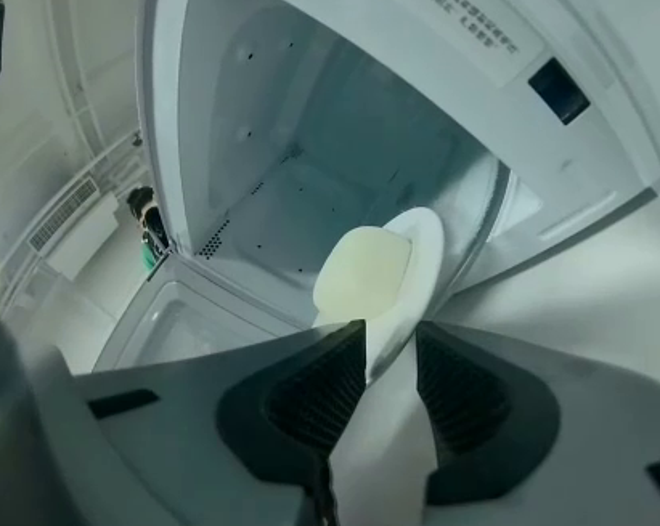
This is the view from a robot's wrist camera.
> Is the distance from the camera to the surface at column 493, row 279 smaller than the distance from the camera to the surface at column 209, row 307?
yes
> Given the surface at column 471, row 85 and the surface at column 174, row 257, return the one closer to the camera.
the surface at column 471, row 85
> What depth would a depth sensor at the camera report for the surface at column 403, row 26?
46 mm
